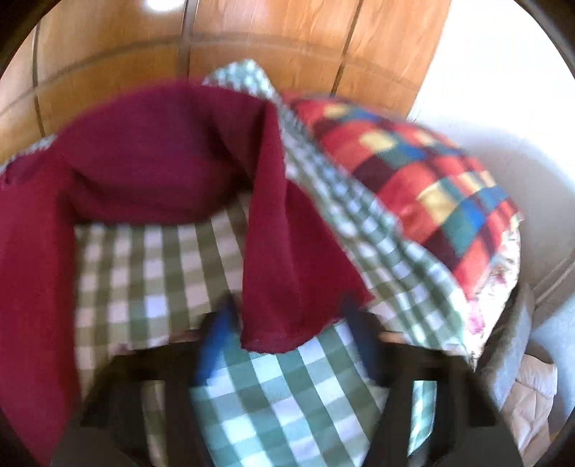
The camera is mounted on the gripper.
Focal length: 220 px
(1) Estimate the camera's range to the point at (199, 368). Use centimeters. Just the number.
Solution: 6.1
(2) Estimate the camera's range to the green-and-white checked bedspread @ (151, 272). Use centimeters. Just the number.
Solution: 13.8
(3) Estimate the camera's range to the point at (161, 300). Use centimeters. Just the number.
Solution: 12.8
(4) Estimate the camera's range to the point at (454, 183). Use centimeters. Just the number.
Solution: 18.9
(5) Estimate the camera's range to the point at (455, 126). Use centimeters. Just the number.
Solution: 53.3
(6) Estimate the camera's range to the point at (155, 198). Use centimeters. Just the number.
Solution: 15.2
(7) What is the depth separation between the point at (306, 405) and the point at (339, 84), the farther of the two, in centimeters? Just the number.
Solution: 37.6
